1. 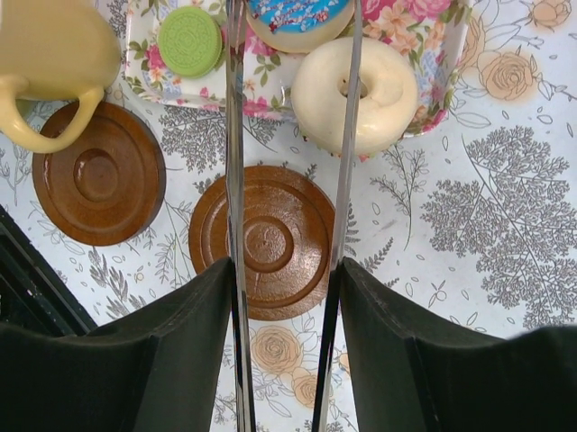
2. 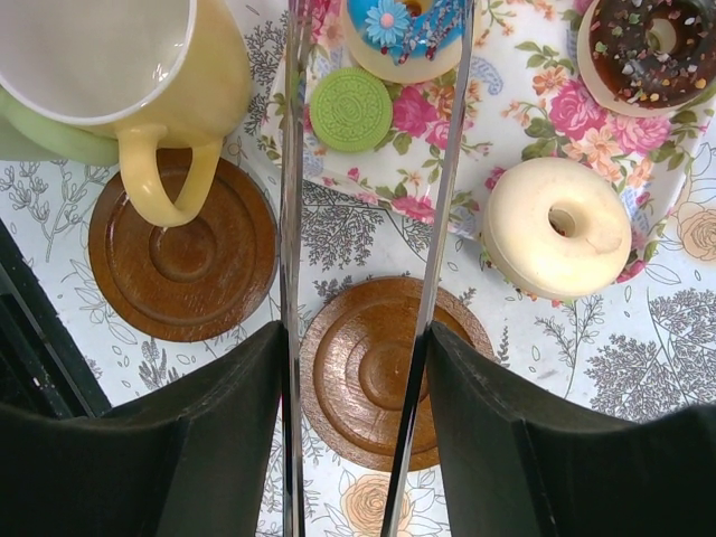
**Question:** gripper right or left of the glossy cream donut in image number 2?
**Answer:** left

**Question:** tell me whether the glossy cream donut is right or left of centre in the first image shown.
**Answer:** right

